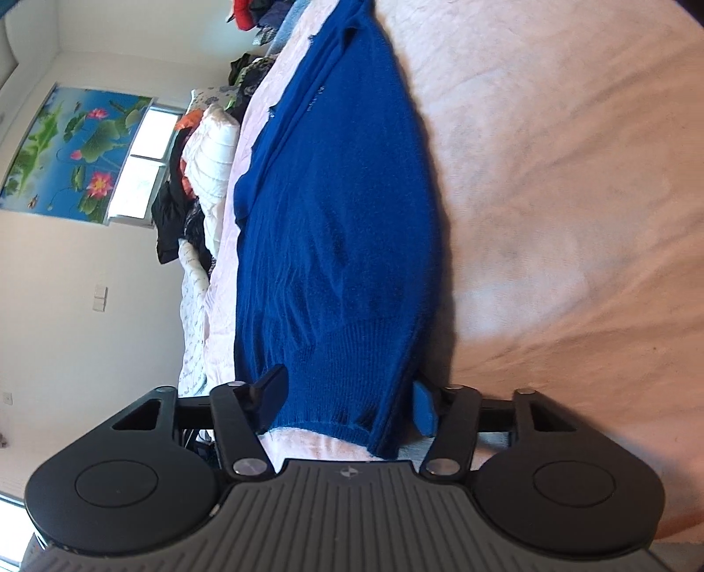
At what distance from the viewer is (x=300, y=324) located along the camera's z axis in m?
0.271

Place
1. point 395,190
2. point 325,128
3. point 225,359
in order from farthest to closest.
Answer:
point 225,359, point 325,128, point 395,190

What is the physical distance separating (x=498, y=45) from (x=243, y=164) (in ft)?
2.226

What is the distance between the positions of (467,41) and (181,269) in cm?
231.2

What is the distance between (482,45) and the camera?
0.427 feet

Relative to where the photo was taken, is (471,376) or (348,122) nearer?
(471,376)

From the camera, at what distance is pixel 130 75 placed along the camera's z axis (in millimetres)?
1914

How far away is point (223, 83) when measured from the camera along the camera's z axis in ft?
7.807

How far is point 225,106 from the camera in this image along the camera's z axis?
6.457 ft

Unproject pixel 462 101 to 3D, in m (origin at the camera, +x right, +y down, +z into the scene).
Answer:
(0.060, -0.103, 0.145)

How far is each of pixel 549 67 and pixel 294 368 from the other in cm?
27.2

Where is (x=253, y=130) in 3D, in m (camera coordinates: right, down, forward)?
(-0.225, -0.392, 0.685)

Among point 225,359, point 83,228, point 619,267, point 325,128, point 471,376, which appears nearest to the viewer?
point 619,267

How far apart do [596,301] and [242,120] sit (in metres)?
1.062

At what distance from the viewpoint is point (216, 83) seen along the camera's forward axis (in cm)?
235.4

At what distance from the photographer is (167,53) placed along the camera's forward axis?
79.35 inches

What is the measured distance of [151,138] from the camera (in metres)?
2.048

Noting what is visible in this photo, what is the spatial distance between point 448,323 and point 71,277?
2.450m

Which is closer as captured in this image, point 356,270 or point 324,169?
point 356,270

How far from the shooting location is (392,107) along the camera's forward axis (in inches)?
7.85

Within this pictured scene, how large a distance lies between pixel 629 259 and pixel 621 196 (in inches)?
0.84

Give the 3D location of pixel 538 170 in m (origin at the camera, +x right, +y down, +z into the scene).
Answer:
(0.074, -0.049, 0.107)

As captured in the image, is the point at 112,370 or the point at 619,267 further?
the point at 112,370
